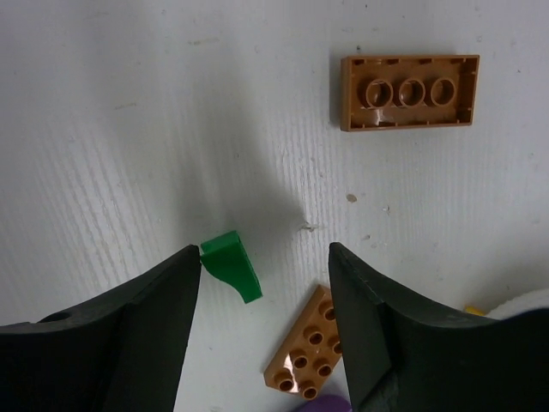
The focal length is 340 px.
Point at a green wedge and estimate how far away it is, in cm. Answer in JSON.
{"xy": [229, 267], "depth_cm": 15.6}
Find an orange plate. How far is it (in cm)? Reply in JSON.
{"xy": [306, 348], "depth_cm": 18.3}
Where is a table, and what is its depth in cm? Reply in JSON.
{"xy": [129, 103], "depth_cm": 14.3}
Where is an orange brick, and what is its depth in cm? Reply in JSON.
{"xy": [409, 92], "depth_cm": 15.6}
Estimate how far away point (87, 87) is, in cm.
13.8
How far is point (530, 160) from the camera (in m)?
0.19
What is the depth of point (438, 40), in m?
0.16
